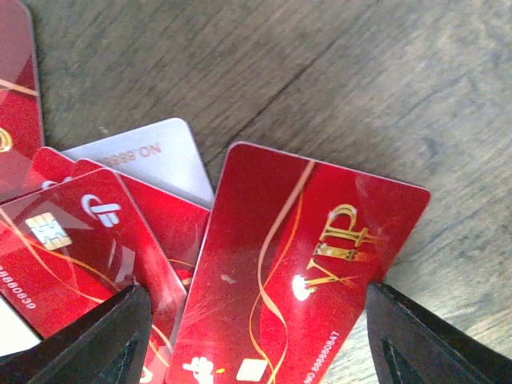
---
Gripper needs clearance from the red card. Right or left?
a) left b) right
b
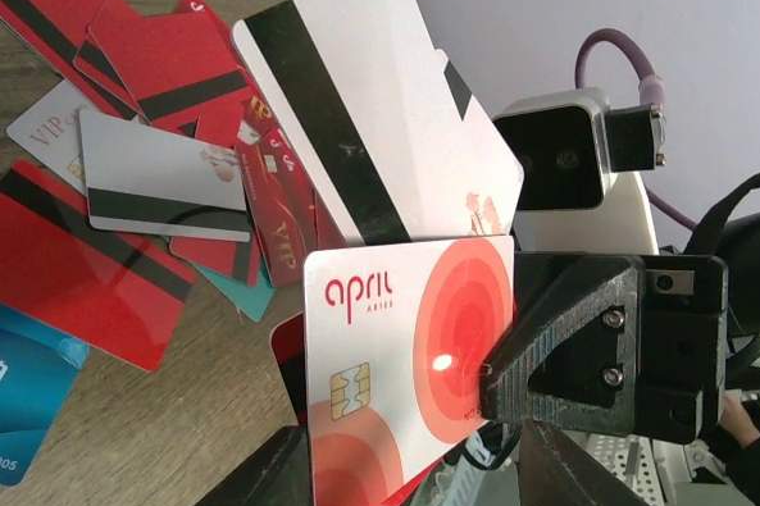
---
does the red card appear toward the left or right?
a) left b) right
a
